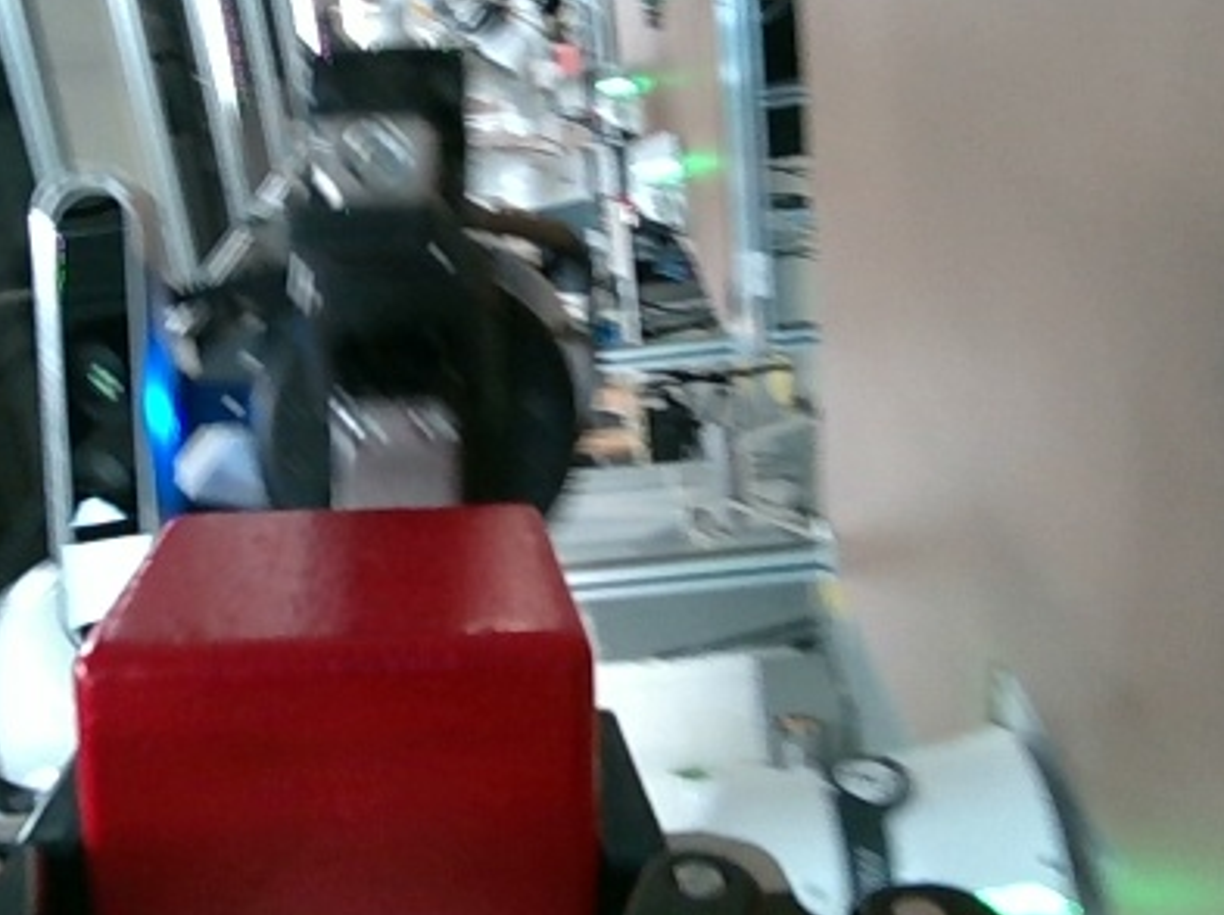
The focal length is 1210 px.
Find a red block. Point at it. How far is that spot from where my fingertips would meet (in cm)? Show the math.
Where the fingertips would meet: at (371, 764), depth ≈ 16.4 cm
Red block: at (334, 764), depth ≈ 11.9 cm
Ahead = object depth − fingertip depth = 11.9 − 16.4 = -4.5 cm
Right of the fingertips ≈ -0.1 cm
Down from the fingertips ≈ -1.6 cm
Distance = √(ahead² + right² + down²) = √((-4.5)² + (-0.1)² + (-1.6)²) = 4.8 cm
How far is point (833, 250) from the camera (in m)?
1.290
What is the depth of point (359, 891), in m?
0.119
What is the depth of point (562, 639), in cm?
12.2
